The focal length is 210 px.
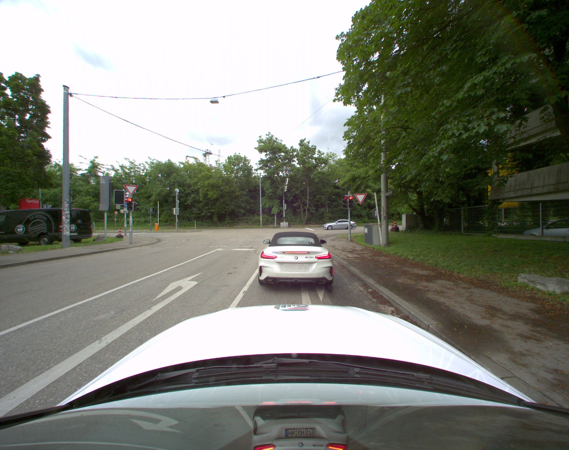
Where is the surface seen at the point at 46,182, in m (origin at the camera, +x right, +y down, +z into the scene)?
(-21.90, -3.68, 19.30)

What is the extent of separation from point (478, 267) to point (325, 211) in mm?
35034

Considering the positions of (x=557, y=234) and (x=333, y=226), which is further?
(x=333, y=226)

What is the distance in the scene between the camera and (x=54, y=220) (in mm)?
12985

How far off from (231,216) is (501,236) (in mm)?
39143

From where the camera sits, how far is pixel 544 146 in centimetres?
713

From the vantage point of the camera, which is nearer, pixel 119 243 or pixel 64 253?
pixel 64 253

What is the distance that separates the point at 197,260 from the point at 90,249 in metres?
7.73

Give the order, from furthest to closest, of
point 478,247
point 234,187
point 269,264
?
point 234,187 > point 478,247 > point 269,264

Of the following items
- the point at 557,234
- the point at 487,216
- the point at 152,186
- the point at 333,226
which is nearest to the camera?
the point at 557,234

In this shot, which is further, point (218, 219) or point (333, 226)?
point (218, 219)

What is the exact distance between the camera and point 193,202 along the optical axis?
42.7 metres

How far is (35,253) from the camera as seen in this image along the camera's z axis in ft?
32.8

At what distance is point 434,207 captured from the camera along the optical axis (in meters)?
17.2

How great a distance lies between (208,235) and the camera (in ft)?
76.9

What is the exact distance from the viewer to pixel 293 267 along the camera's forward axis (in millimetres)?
4729

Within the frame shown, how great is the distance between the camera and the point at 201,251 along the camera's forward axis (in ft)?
36.6

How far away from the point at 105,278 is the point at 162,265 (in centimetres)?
187

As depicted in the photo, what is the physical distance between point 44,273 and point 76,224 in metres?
9.44

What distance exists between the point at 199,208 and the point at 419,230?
122 ft

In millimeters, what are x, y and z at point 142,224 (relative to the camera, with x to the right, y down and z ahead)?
(-27994, 34, 40884)

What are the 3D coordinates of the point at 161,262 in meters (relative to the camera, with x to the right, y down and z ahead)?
(-5.00, 1.48, 8.34)

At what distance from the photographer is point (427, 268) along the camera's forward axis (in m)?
6.27
